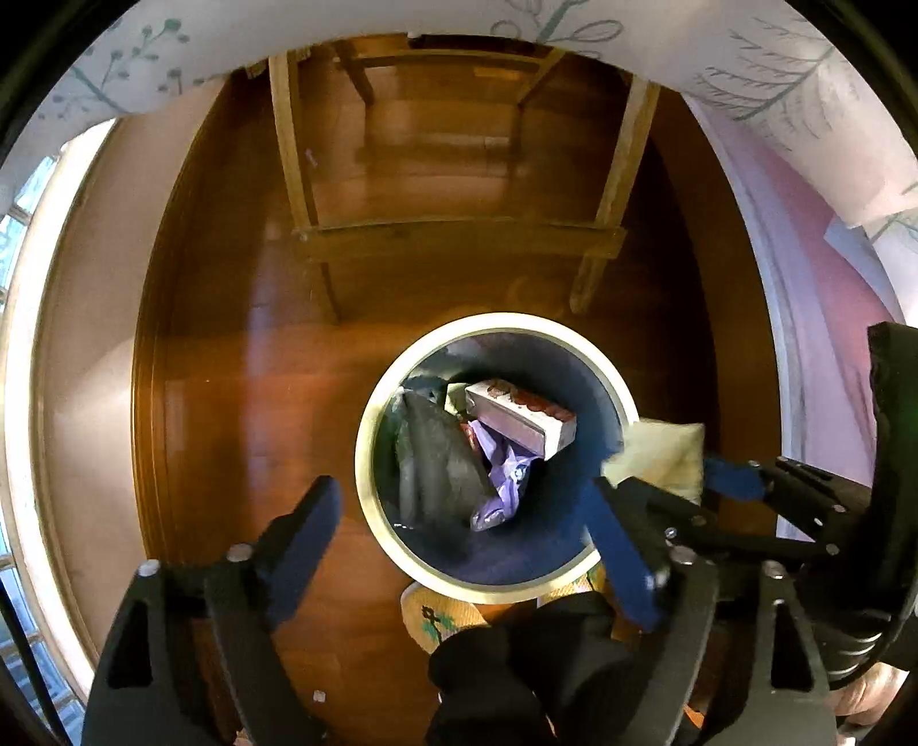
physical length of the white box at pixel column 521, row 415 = 132 millimeters
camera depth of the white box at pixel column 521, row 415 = 354 millimeters
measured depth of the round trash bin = 309 millimeters
